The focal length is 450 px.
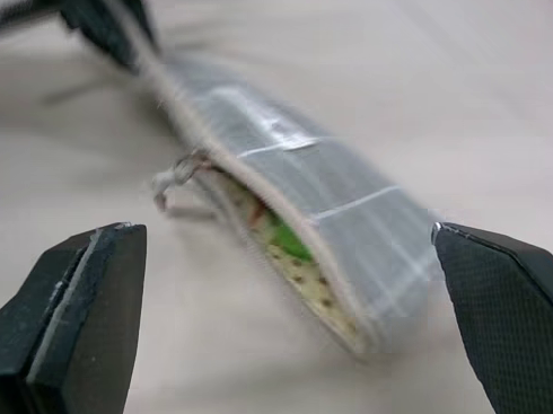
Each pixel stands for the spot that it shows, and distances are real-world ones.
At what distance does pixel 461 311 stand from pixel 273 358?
11.7cm

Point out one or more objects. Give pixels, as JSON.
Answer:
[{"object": "highlighter", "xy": [287, 240]}]

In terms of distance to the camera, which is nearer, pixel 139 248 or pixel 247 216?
pixel 139 248

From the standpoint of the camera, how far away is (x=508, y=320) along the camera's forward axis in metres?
0.08

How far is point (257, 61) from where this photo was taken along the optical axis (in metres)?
0.31

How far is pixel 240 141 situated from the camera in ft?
0.65

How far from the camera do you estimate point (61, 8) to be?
0.22 metres

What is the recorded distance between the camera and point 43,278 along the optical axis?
0.07 m

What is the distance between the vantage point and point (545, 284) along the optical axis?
73mm

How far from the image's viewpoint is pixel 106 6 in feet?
0.71

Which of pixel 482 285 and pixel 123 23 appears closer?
pixel 482 285

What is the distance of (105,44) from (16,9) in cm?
5.5

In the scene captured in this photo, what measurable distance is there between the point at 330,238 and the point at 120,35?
0.14 m

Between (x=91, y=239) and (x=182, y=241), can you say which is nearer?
(x=91, y=239)

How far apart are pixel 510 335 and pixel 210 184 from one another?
14.5 centimetres

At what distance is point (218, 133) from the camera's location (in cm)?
19.6

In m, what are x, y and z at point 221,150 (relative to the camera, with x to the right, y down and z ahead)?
(-0.023, -0.024, 0.187)

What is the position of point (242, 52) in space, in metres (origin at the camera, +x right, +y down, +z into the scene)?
(-0.025, -0.111, 0.314)
